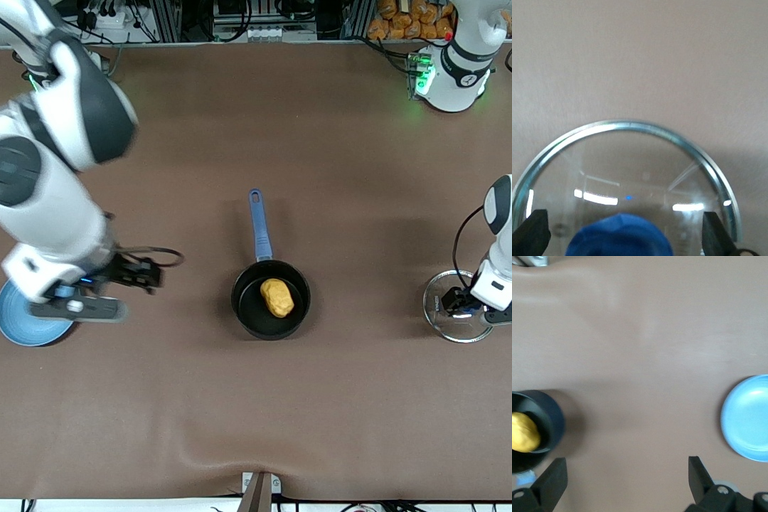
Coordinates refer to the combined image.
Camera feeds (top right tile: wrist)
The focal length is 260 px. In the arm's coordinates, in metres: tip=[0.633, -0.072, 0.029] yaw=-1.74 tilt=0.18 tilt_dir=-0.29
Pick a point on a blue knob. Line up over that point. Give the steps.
Blue knob: at (619, 253)
Where the gripper would land: (625, 226)
Gap right in the picture ≈ -0.003 m
Gap up in the picture ≈ -0.011 m
Picture right, in the arm's axes = (cos(yaw), sin(yaw)) = (cos(-1.74), sin(-1.74)) = (-0.168, -0.986)
Picture up, in the arm's axes = (-sin(yaw), cos(yaw)) = (0.986, -0.168)
Move = gap right × picture right + gap up × picture up = -0.003 × (-0.168, -0.986) + (-0.011) × (0.986, -0.168) = (-0.010, 0.005) m
Target = tip + move = (0.633, -0.072) + (-0.010, 0.005) = (0.623, -0.067) m
Length of the move = √((-0.010)² + 0.005²) = 0.011 m
Lined up already (within 0.02 m)? 0.011 < 0.02, so yes
